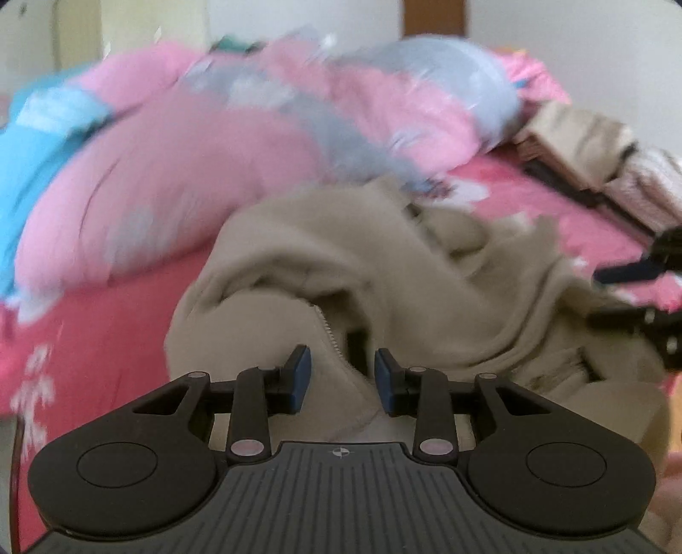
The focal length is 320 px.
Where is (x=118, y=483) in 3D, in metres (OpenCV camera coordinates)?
(-0.046, 0.041, 0.043)

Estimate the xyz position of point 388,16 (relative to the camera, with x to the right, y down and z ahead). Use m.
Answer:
(0.387, -2.214, 1.966)

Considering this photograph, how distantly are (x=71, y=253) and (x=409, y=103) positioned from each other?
54.3 centimetres

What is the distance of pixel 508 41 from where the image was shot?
128.1 centimetres

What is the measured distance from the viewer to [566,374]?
0.604ft

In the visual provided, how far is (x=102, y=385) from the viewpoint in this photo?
21.4 centimetres

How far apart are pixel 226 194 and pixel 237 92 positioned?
0.691ft

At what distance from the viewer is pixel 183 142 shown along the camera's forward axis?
1.109 ft

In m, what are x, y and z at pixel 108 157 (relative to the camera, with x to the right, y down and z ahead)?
(-0.296, -0.158, 0.303)

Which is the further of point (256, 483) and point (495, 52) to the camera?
point (495, 52)

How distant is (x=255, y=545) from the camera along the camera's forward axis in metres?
0.037

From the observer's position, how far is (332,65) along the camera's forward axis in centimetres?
51.8

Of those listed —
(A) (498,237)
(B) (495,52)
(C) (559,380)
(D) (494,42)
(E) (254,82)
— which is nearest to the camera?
(C) (559,380)

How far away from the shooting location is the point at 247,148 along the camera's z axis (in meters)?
0.362

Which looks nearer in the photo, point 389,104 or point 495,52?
point 389,104

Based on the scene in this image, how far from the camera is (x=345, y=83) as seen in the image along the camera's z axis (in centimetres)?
47.3

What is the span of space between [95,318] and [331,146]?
1.193 ft

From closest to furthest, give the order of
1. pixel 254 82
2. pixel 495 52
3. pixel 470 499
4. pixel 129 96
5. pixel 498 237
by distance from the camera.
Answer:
pixel 470 499
pixel 498 237
pixel 129 96
pixel 254 82
pixel 495 52

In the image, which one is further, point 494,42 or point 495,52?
point 494,42

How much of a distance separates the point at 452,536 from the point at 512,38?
2.115m

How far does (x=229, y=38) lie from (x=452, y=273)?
2.374 meters

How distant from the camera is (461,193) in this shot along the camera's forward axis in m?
0.491

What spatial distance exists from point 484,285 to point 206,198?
31.2 cm
